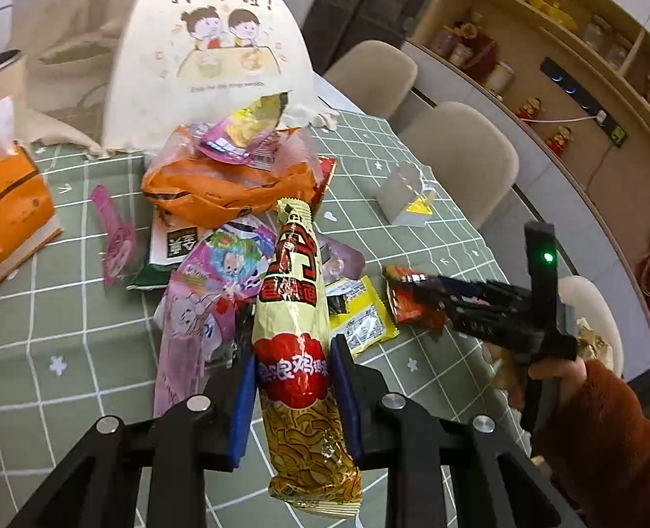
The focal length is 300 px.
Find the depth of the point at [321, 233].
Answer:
It's 29.7 cm away.
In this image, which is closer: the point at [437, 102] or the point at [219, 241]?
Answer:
The closer one is the point at [219, 241].
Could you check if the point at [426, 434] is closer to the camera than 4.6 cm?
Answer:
No.
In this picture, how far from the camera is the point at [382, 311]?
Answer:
Close to 29.1 cm.
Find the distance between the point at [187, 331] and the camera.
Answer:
It's 17.7 cm away.
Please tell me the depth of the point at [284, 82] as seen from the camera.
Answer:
41.0 cm or so.
